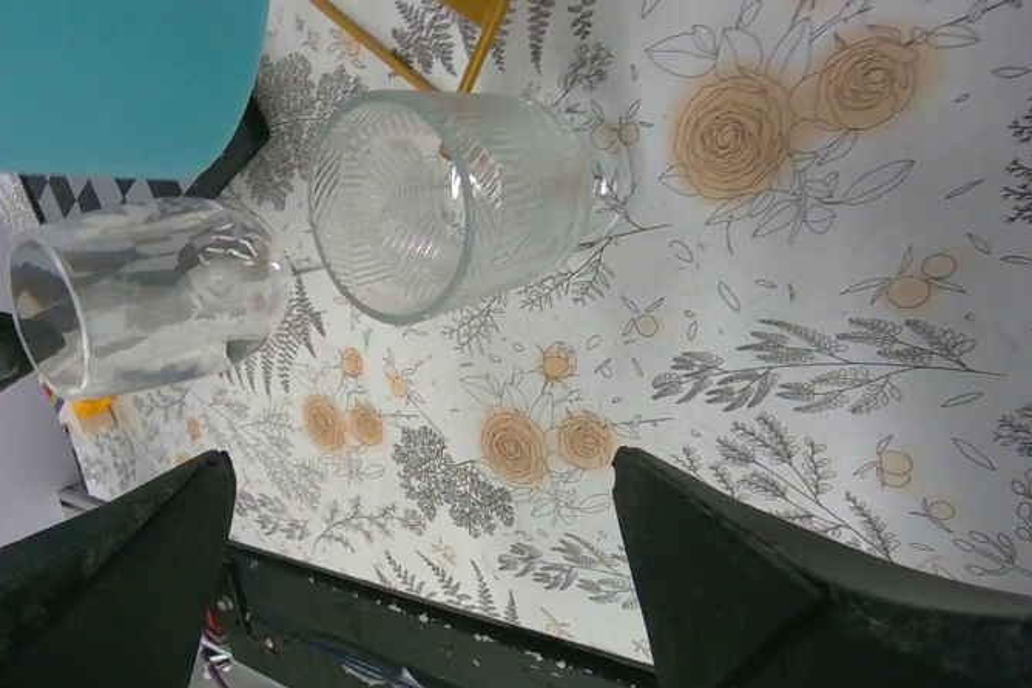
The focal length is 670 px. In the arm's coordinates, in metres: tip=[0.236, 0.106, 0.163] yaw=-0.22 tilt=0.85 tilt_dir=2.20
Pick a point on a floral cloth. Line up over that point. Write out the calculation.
Floral cloth: pixel (807, 330)
Spot straight below the gripper: (688, 316)
Gap right in the picture ≈ 0.043 m
Gap up in the picture ≈ 0.001 m
Picture right, in the arm's axes = (cos(yaw), sin(yaw)) = (cos(-0.22), sin(-0.22)) = (0.976, -0.218)
Picture up, in the arm's axes = (-sin(yaw), cos(yaw)) = (0.218, 0.976)
Move = gap right * picture right + gap up * picture up = 0.043 * (0.976, -0.218) + 0.001 * (0.218, 0.976) = (0.042, -0.008) m
New position = tip + move = (0.236, 0.106) + (0.042, -0.008) = (0.278, 0.098) m
Distance to move = sqrt(0.042^2 + (-0.008)^2) = 0.043 m
Lined up already (within 0.02 m)? 0.043 >= 0.02, so no
